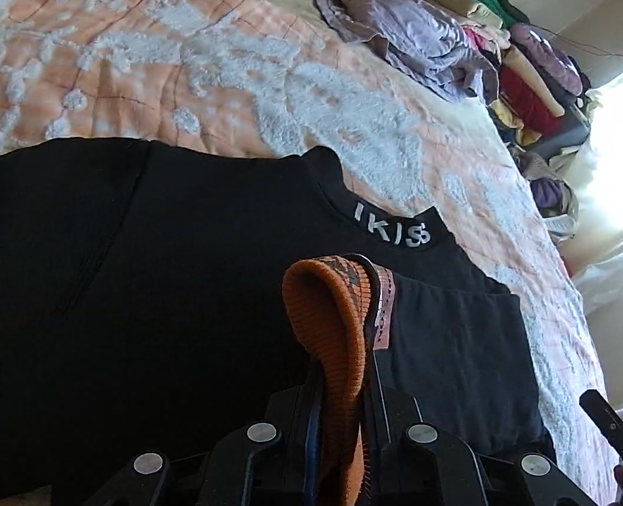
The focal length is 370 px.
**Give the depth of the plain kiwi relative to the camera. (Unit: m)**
I can't find the plain kiwi in this picture.

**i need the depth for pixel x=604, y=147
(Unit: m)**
1.441 metres.

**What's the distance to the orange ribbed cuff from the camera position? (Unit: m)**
0.095 metres.

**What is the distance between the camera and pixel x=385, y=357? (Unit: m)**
0.211 metres.

